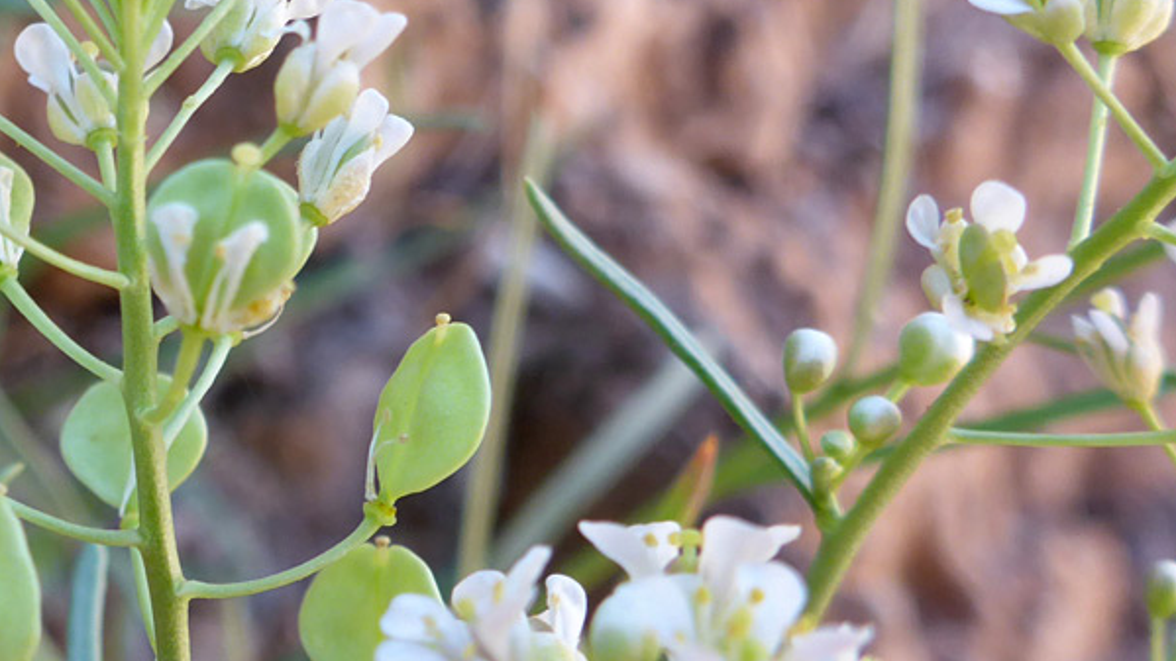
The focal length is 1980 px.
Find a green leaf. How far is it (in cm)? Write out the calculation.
Position in the image: (676, 340)
Opposite edges: (527, 183), (813, 497)
Size in pixels = √((813 − 527)² + (497 − 183)²) = 425 px
Actual size ≈ 1.4 cm
Depth = focal length × actual size / size in pixels = 1980 × 1.4 / 425 = 6.5 cm
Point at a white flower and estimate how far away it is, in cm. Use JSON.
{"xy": [495, 642], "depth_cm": 5.1}
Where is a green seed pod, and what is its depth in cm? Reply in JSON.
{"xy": [0, 597], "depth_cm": 5.6}
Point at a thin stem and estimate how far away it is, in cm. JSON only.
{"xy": [283, 575], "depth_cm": 5.4}
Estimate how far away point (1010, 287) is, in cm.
5.8
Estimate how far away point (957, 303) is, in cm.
5.9
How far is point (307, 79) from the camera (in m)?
0.056
